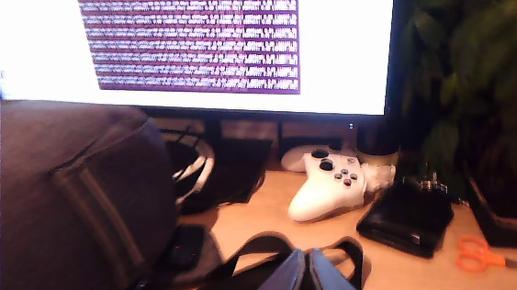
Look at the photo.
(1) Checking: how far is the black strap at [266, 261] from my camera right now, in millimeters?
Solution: 461
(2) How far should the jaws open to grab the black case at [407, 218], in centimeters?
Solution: 9.5
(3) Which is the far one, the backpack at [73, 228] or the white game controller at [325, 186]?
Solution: white game controller
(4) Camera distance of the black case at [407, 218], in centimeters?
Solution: 51.5
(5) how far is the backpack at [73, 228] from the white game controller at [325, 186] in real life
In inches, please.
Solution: 11.7
